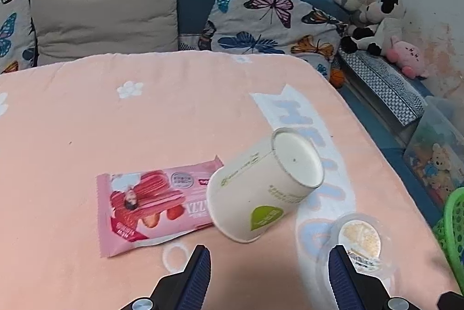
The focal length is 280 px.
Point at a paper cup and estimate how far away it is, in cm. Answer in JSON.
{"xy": [262, 185], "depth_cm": 19.8}
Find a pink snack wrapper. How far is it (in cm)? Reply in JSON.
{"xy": [152, 207], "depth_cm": 21.6}
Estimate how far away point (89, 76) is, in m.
0.35
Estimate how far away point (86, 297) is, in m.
0.17
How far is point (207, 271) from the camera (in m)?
0.11
